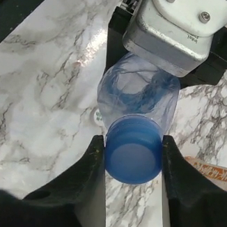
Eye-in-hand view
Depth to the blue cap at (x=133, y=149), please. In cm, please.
13.6 cm.

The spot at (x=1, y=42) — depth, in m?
0.378 m.

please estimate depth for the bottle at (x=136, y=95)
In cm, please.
18.6 cm.

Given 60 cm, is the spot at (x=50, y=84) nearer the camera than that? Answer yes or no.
Yes.

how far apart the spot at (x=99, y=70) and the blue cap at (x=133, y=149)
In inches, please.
12.3 in.

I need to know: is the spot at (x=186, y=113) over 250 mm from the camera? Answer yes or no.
Yes.

